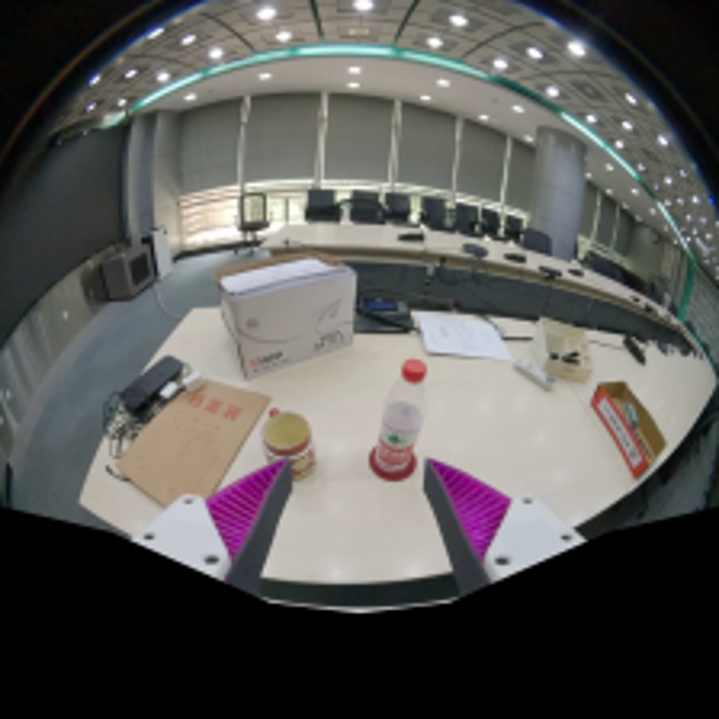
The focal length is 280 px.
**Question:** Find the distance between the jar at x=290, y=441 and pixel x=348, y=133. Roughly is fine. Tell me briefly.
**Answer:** The real-world distance between the jar at x=290, y=441 and pixel x=348, y=133 is approximately 5.4 metres.

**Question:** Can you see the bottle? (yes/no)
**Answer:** Yes.

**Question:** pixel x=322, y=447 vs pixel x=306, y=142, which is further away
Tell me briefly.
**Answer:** Of pixel x=322, y=447 and pixel x=306, y=142, the one farther from the camera is pixel x=306, y=142.

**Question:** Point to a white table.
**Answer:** x=483, y=402

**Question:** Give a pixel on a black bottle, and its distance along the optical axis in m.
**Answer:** The camera can't see the black bottle from here.

